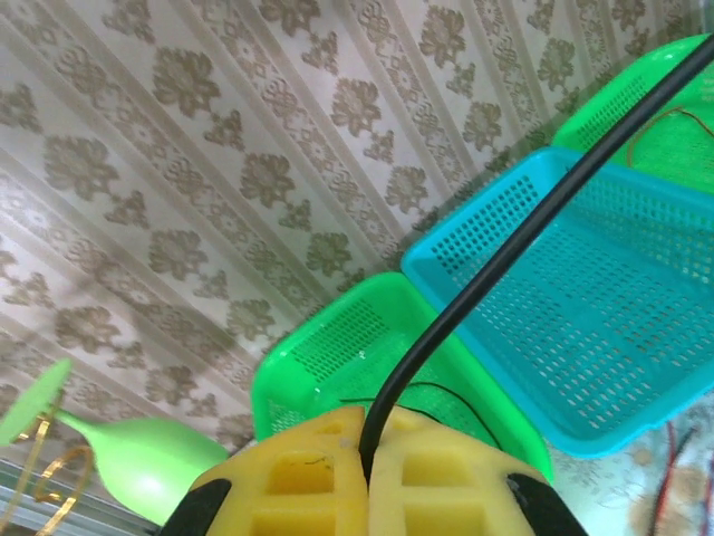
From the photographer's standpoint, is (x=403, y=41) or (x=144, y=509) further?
(x=403, y=41)

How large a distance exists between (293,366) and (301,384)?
31mm

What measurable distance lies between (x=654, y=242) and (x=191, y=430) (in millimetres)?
524

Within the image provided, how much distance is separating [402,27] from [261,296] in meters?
0.38

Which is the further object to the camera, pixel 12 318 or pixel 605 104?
pixel 605 104

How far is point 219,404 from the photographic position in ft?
2.09

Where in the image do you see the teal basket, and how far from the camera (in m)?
(625, 335), 0.463 m

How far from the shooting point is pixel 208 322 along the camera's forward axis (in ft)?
1.89

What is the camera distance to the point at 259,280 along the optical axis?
0.58 metres

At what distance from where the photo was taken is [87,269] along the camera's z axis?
0.49 meters

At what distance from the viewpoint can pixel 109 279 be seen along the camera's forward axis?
1.660ft

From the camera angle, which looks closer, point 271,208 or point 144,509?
point 144,509

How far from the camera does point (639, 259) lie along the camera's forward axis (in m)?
0.51

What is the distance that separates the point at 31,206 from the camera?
44.6 cm

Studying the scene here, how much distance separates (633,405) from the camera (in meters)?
0.41

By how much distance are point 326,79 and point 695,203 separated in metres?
0.40

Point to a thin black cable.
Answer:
[447, 390]

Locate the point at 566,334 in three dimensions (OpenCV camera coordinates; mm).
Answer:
(238, 76, 502)

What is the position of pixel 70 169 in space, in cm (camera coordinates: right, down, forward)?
(-30.0, -10.3, 44.5)
